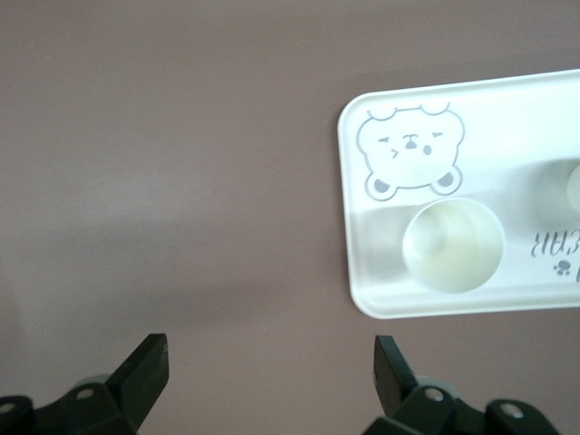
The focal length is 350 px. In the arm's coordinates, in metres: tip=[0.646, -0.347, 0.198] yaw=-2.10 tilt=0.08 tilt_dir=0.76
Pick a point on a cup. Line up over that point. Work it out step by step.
Cup: at (454, 237)
Going straight down, the gripper lands at: (298, 268)
Gap right in the picture ≈ 0.156 m
Gap up in the picture ≈ 0.031 m
Picture right, in the arm's axes = (cos(yaw), sin(yaw)) = (cos(-2.10), sin(-2.10)) = (-0.505, -0.863)
Picture up, in the arm's axes = (-sin(yaw), cos(yaw)) = (0.863, -0.505)
Move = gap right · picture right + gap up · picture up = 0.156 · (-0.505, -0.863) + 0.031 · (0.863, -0.505) = (-0.052, -0.150) m
Goal = tip + move = (0.646, -0.347) + (-0.052, -0.150) = (0.594, -0.497) m
Length of the move = √((-0.052)² + (-0.150)²) = 0.159 m
Lined up to begin with (within 0.02 m)? 0.159 ≥ 0.02, so no
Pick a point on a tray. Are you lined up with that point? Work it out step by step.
Tray: at (502, 147)
Going straight down, the gripper lands at: (298, 268)
Gap right in the picture ≈ 0.200 m
Gap up in the picture ≈ 0.118 m
Picture right, in the arm's axes = (cos(yaw), sin(yaw)) = (cos(-2.10), sin(-2.10)) = (-0.505, -0.863)
Picture up, in the arm's axes = (-sin(yaw), cos(yaw)) = (0.863, -0.505)
Move = gap right · picture right + gap up · picture up = 0.200 · (-0.505, -0.863) + 0.118 · (0.863, -0.505) = (0.001, -0.232) m
Goal = tip + move = (0.646, -0.347) + (0.001, -0.232) = (0.647, -0.579) m
Length of the move = √(0.001² + (-0.232)²) = 0.232 m
Lined up (within 0.02 m)? 0.232 ≥ 0.02, so no
